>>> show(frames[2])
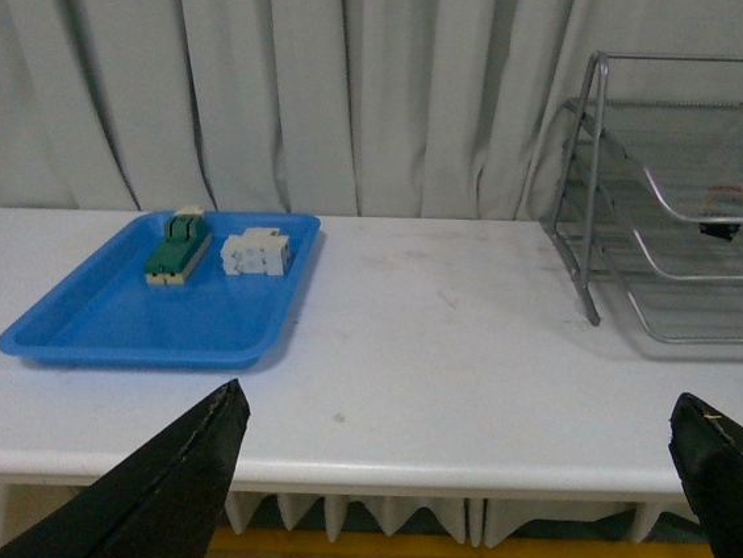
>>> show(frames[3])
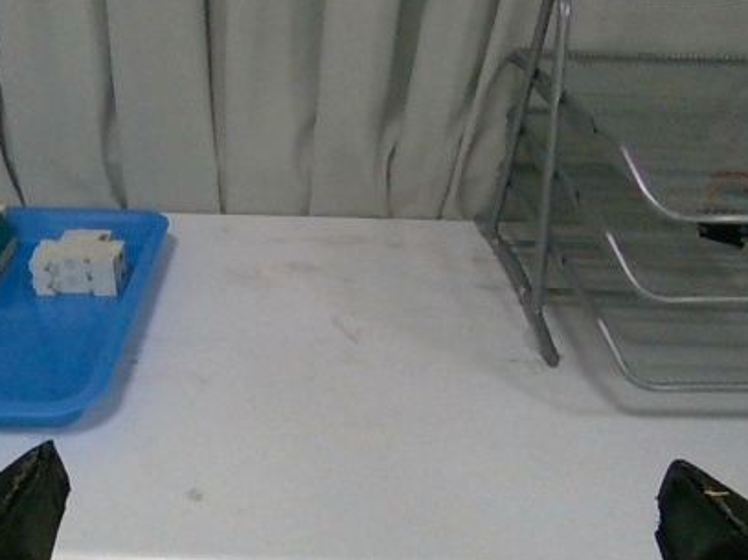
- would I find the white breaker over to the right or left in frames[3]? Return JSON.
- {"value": "left"}
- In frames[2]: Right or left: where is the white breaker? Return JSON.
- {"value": "left"}
